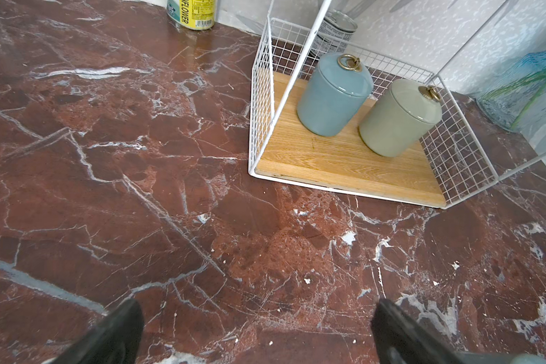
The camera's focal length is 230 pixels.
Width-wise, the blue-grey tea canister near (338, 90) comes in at 0.070 m.
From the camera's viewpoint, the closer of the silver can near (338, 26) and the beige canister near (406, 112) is the beige canister.
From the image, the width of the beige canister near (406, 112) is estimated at 0.070 m.
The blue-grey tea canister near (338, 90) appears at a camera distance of 0.273 m.
